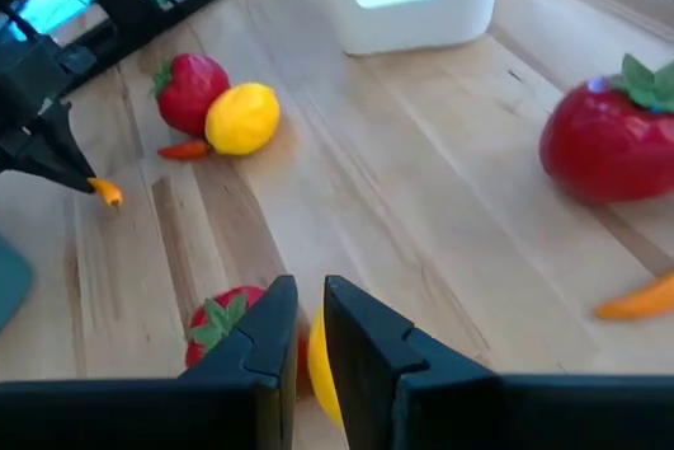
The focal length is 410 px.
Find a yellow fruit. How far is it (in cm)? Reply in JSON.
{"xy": [245, 111], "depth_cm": 32.4}
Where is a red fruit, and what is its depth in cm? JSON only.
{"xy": [191, 81], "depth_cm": 34.0}
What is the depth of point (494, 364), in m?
0.220
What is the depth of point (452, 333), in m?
0.234
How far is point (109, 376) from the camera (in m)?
0.305
